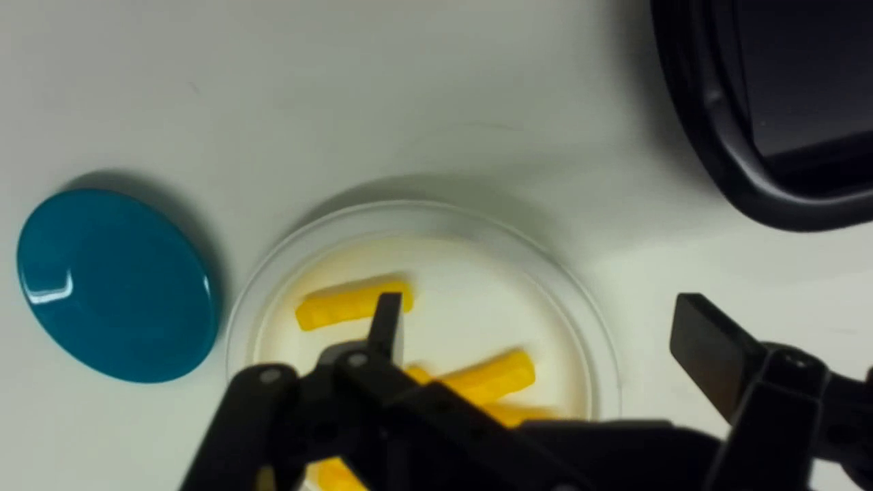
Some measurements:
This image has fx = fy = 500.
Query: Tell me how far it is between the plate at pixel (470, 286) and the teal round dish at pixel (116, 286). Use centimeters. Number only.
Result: 16.7
